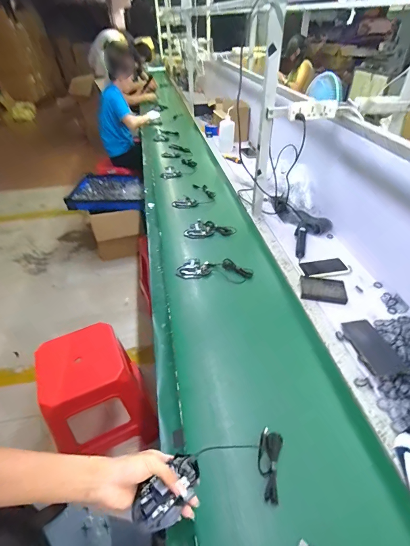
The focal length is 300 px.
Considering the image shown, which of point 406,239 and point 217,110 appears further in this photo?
point 217,110

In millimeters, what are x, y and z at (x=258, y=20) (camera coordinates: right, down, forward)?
(404, -1924, 2252)

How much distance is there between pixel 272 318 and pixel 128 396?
0.63 m

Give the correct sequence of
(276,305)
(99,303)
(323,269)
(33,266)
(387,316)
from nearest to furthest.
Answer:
(387,316)
(323,269)
(276,305)
(99,303)
(33,266)

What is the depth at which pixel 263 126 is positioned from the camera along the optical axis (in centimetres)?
106.1

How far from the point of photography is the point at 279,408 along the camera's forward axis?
40.92 inches

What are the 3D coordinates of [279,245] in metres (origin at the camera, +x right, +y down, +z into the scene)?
(0.283, -0.105, 1.121)

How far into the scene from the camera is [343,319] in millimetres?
846

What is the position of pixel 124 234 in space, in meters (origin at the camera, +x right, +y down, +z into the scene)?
(-0.543, -0.259, 2.005)

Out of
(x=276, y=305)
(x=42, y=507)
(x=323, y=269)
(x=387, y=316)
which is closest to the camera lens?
(x=42, y=507)

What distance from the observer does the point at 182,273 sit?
1.00 metres

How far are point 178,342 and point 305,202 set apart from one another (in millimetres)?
806

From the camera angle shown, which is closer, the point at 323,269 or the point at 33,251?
the point at 323,269

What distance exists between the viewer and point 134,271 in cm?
201.4

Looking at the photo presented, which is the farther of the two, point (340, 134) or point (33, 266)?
point (33, 266)

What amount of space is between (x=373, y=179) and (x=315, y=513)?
106.9 centimetres

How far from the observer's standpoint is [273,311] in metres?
1.16

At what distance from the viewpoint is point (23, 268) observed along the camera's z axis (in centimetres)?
203.8

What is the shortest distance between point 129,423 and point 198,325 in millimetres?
460

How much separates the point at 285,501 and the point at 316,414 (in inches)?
10.61

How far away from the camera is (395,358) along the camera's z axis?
0.72m

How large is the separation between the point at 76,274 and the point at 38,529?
5.714 feet

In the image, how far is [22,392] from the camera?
147.5cm
